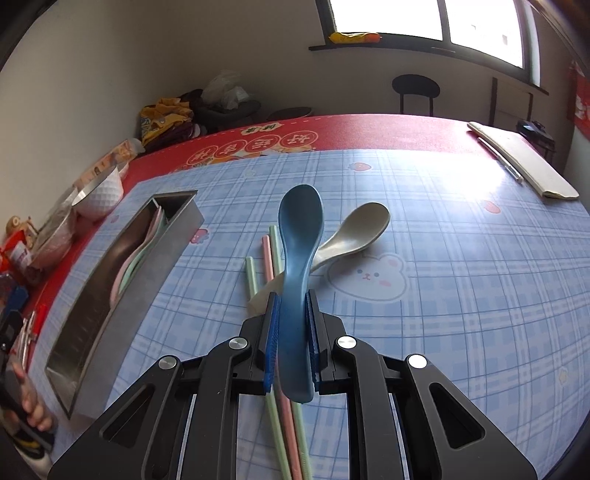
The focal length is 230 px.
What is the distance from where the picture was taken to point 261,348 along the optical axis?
75 mm

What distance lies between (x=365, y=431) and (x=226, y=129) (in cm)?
111.6

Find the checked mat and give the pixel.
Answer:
(461, 295)

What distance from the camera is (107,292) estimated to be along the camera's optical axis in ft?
0.682

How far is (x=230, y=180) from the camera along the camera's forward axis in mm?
326

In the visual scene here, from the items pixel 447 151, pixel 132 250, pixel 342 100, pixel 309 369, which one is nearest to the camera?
pixel 309 369

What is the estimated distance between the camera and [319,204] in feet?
0.514

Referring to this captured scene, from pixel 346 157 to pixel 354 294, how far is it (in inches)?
8.60

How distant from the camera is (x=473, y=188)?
0.214m

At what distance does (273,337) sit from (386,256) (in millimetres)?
131

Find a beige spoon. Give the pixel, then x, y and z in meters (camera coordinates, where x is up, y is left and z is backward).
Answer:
(354,233), at (0.011, -0.054, -0.190)

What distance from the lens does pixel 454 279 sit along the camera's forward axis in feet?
0.490

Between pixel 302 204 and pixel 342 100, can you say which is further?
pixel 342 100

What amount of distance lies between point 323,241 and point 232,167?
23.3 centimetres

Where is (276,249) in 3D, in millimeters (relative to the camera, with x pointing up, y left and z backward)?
(-3, 13, -204)

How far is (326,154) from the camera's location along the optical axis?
0.322 m

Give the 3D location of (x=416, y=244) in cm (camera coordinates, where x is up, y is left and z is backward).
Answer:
(0.1, -11.2, -18.2)

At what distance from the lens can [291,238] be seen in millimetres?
150

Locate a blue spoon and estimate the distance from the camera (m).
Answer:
(299, 236), 0.148 m

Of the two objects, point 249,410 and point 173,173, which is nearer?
point 249,410
